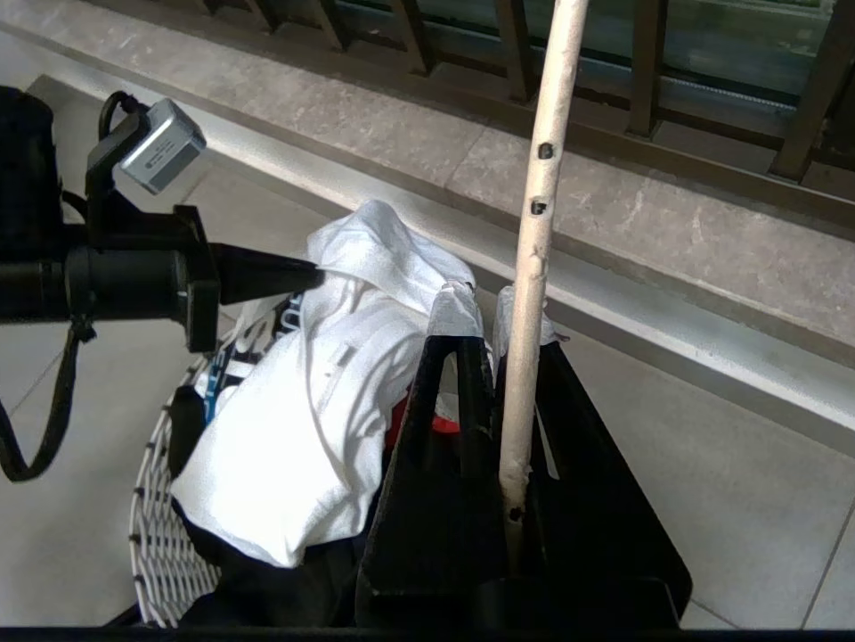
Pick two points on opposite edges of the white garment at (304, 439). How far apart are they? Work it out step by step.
Real span ~ 27.5 cm
Opposite edges: (242, 552), (417, 235)
Span in the image = sqrt((417 - 242)**2 + (552 - 235)**2) = 362 px
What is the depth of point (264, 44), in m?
0.776
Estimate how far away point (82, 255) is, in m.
0.301
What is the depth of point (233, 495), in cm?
41.7
